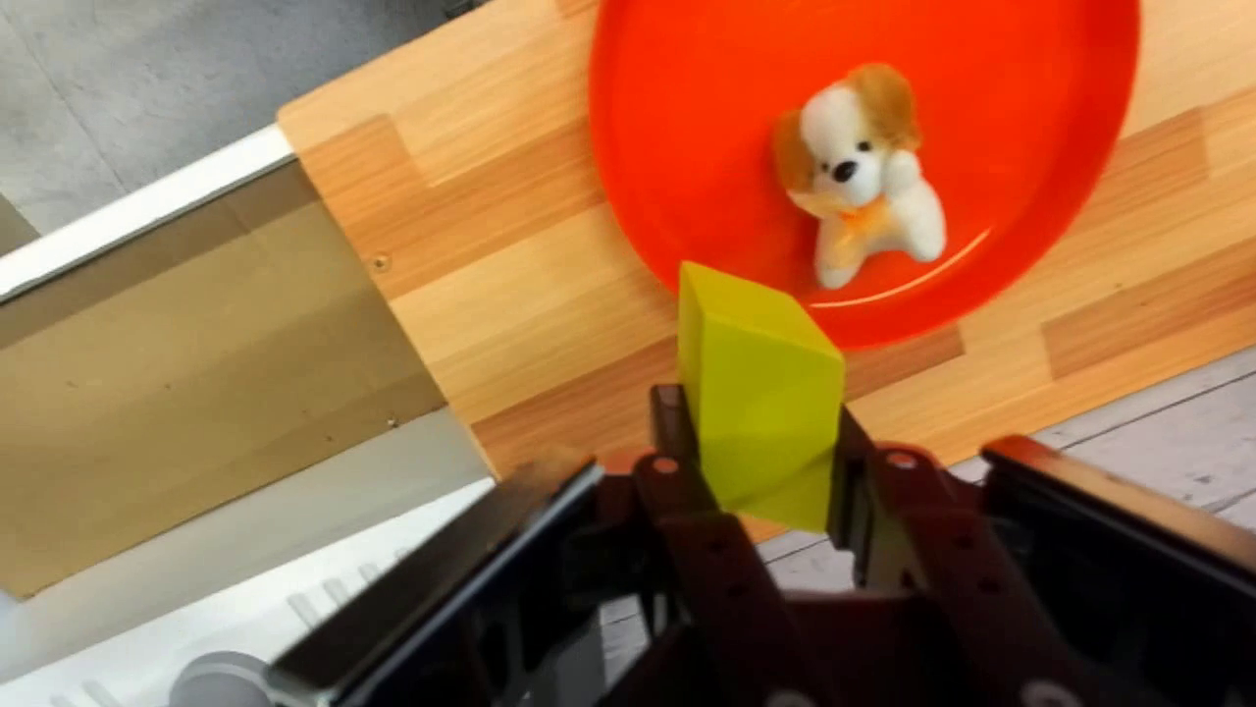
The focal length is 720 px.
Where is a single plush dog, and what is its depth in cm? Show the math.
Position in the image: (864, 186)
Edges: (831, 84), (880, 254)
Apparent span = sqrt((880 - 831)**2 + (254 - 84)**2) = 177 px
Physical span ~ 5.9 cm
Depth = focal length * physical span / apparent span = 720 * 5.9 / 177 = 24.0 cm
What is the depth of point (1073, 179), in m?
0.264
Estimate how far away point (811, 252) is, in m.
0.273
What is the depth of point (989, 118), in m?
0.262
